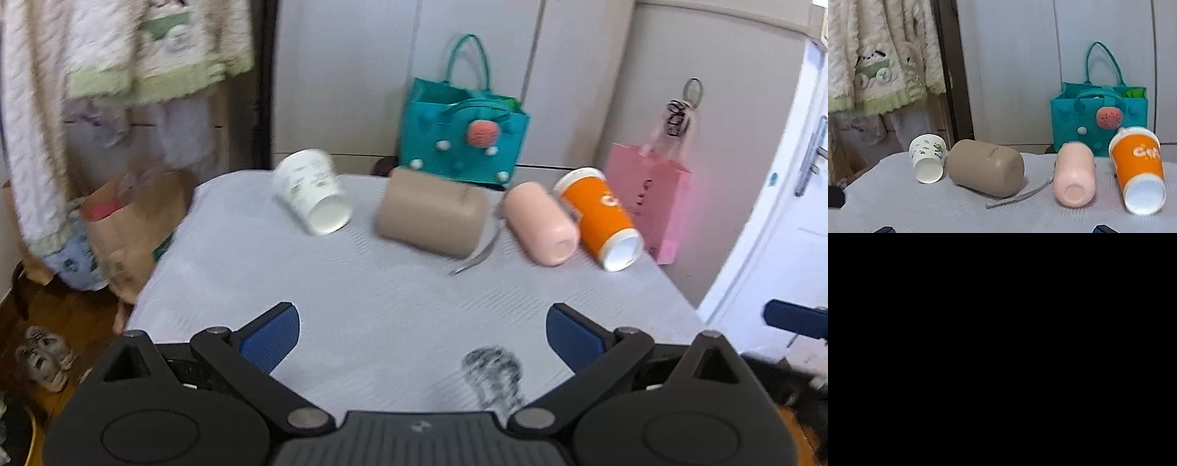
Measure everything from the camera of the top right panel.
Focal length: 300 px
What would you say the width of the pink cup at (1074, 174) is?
approximately 5.8 cm
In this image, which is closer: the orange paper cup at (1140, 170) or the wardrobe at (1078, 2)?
the orange paper cup
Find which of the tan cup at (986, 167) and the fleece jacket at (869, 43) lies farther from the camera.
the fleece jacket
